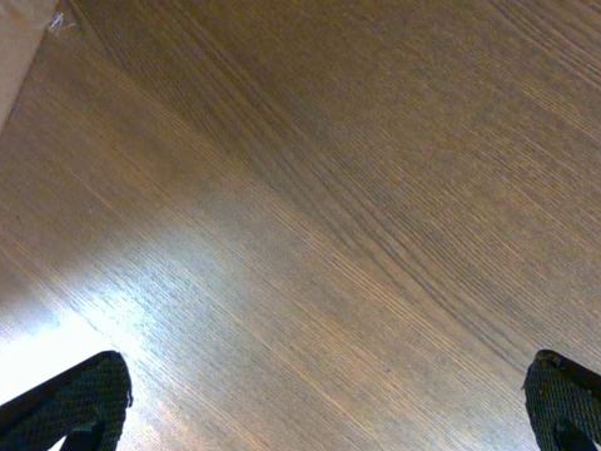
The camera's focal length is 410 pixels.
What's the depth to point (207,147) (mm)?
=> 305 millimeters
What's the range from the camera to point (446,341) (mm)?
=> 266 millimeters
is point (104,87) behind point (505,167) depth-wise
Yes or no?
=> yes
